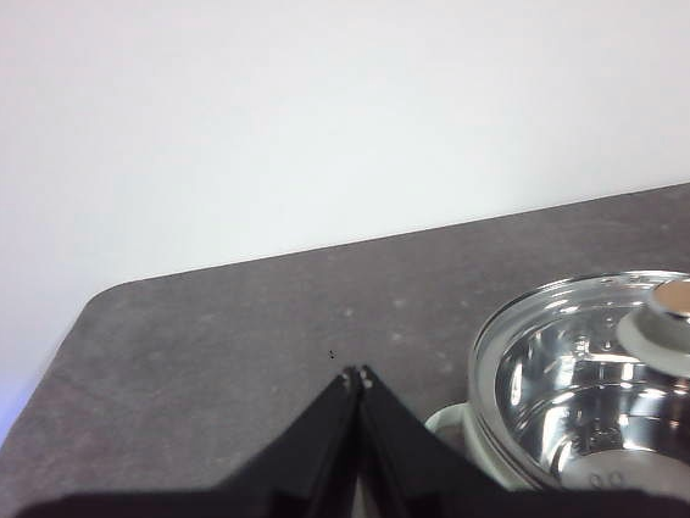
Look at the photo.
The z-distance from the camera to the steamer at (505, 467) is 29.3cm.
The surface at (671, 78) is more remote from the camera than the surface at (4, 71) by 11.3cm.
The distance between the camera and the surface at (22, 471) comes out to 52.6cm.
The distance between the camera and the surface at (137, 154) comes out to 77.3cm.
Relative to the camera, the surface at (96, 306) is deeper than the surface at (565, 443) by 37.4cm.
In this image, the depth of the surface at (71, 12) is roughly 69.0cm.
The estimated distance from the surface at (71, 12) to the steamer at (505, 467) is 70.8cm.
